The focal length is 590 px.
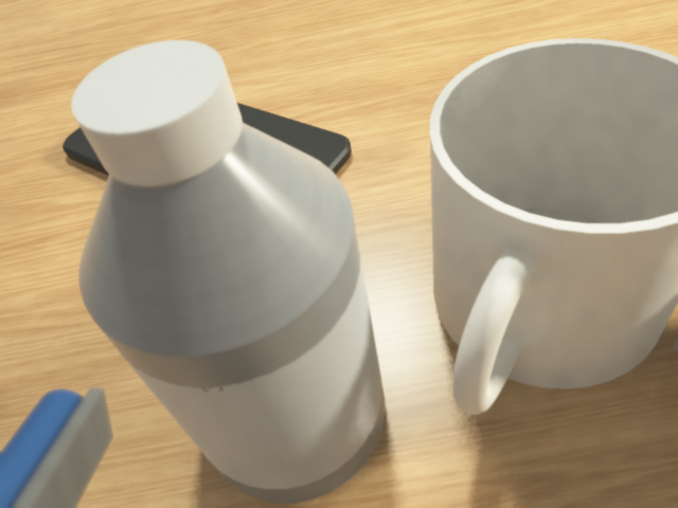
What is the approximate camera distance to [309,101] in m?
0.35

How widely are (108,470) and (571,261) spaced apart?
17.7 centimetres

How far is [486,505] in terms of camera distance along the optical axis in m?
0.19

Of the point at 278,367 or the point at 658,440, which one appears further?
the point at 658,440

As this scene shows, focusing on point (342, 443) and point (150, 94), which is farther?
point (342, 443)

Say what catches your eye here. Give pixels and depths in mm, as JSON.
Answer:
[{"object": "mug", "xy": [561, 164], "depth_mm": 243}, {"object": "bottle", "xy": [229, 275], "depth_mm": 121}]

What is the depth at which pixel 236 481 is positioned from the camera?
19.3 centimetres

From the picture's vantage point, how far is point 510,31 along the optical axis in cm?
36.6

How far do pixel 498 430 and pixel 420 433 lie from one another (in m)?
0.03

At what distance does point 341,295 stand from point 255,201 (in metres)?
0.03

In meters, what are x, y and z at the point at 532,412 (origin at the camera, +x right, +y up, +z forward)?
(0.069, -0.056, 0.210)

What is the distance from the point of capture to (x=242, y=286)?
0.402 feet

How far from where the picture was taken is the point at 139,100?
0.361ft

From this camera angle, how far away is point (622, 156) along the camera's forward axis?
22.6 cm

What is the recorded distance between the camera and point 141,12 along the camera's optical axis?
45.0 cm

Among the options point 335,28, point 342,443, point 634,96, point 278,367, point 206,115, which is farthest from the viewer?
point 335,28

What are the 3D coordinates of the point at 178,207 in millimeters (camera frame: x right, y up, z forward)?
(-32, 9, 118)

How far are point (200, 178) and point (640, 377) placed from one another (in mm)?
177
